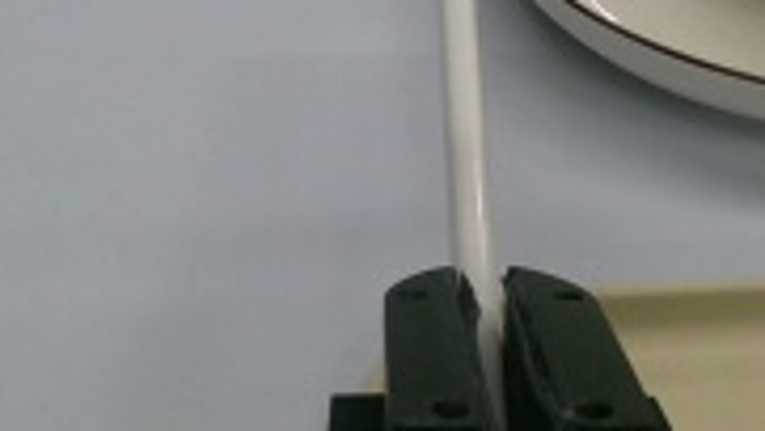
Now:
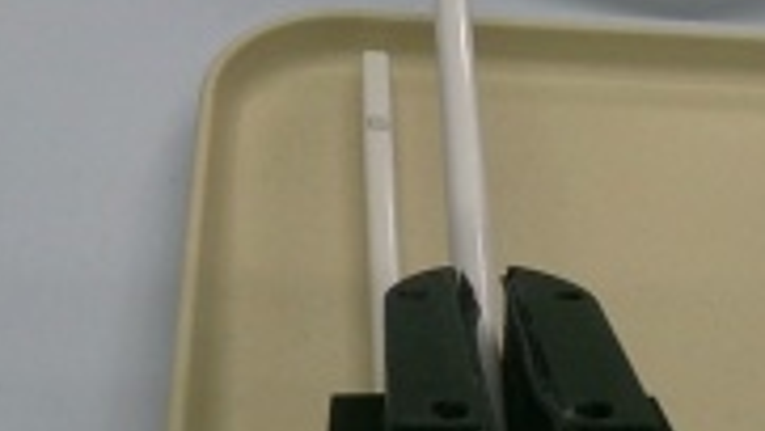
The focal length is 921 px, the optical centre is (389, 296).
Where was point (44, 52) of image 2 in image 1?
[147, 354]
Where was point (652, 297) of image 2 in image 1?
out of view
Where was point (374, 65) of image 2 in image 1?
hidden
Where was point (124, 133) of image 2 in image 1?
out of view
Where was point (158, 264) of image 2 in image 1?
out of view
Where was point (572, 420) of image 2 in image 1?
on the gripper
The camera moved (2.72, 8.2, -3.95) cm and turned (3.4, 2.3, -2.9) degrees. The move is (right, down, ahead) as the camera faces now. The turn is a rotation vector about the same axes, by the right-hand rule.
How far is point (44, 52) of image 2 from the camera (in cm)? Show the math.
Match in image 1: (147, 354)
Lens distortion: small
Corrected for the turn = (147, 354) rotated by (-3.4, -2.3, 2.9) degrees = (102, 397)
Shift in y = 397 - 52 = 345 px
Pixels from centre = 397 - 296 = 101 px
Depth = (focal length * move down - pixels from centre * move ahead) / shift = (921 * 8.2 - 101 * (-3.95)) / 345 = (7552.2 - (-398.95)) / 345 = 7951.15 / 345 = 23.0 cm
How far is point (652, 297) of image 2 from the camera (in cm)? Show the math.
Match in image 1: out of view, so can't triangulate
Estimated depth ≈ 19.3 cm
